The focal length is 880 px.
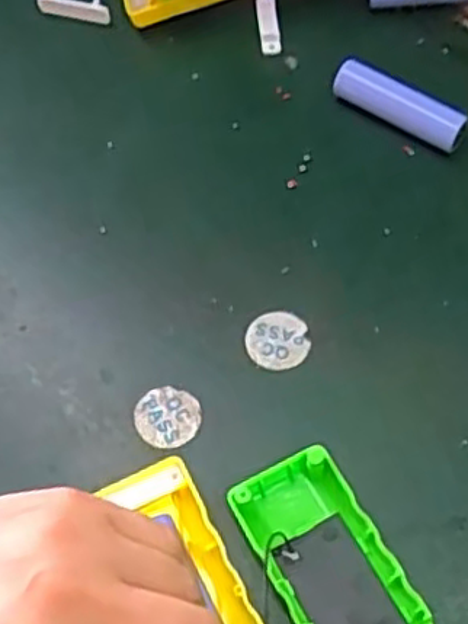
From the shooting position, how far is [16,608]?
0.744 ft

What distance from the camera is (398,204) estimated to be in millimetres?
407

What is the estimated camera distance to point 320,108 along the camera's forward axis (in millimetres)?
436

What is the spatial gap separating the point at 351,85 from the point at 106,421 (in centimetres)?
19.4

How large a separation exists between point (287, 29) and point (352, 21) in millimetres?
34

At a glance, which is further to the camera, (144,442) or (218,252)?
(218,252)

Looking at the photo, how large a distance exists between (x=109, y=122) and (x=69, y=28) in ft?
0.216

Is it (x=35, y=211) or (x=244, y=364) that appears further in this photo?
(x=35, y=211)

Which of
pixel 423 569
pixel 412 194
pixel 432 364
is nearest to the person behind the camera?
pixel 423 569

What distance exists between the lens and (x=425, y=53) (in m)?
0.450

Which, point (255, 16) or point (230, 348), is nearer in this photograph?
point (230, 348)

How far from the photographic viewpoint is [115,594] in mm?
236

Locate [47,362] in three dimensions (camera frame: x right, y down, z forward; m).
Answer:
(-0.078, 0.022, 0.379)

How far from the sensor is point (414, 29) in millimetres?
454

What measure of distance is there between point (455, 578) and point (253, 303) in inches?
5.63

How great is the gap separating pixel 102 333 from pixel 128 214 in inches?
2.43

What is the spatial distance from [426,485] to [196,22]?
264 millimetres

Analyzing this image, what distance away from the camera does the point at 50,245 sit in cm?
40.7

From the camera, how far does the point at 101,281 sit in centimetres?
39.6

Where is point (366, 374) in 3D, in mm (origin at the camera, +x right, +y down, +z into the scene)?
(56, 26, 367)

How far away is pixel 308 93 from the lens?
17.33 inches

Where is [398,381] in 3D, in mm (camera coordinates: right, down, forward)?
(69, 29, 364)

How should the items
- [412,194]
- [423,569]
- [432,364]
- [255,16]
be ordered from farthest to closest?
[255,16]
[412,194]
[432,364]
[423,569]
